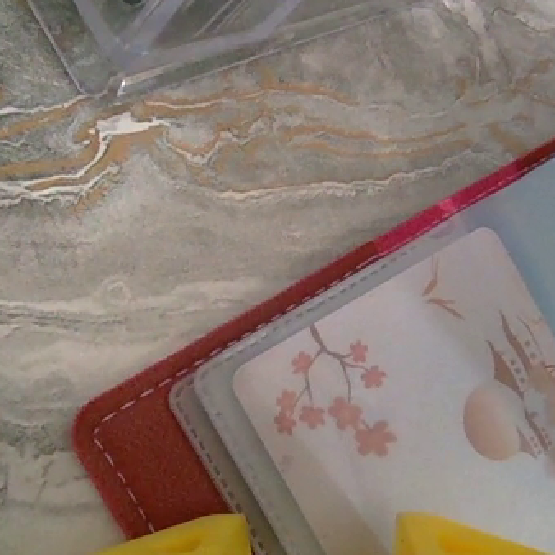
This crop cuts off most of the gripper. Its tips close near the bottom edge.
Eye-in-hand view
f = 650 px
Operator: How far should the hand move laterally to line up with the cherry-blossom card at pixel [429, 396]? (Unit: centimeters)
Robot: 1.8 centimeters right
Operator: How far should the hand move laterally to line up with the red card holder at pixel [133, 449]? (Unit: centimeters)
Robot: 2.6 centimeters left
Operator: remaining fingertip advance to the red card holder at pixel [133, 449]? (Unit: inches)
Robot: approximately 0.2 inches
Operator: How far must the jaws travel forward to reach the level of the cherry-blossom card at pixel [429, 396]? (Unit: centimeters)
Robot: approximately 1.8 centimeters
